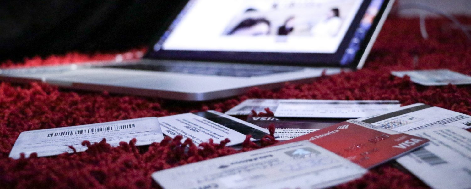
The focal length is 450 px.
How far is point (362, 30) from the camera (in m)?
0.339
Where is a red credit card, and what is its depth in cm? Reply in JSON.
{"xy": [362, 142], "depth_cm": 18.7}
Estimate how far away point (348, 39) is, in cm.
34.0
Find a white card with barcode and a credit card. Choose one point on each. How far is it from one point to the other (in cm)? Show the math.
White card with barcode: pixel (85, 133), depth ≈ 21.6 cm
Credit card: pixel (275, 103), depth ≈ 26.3 cm
Gap in the image plane ≈ 9.6 cm
Depth gap = 26.3 - 21.6 = 4.7 cm
Straight-line distance = √(gap in the image plane² + depth gap²) = √(9.6² + 4.7²) = 10.7 cm
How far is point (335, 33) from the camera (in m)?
0.348
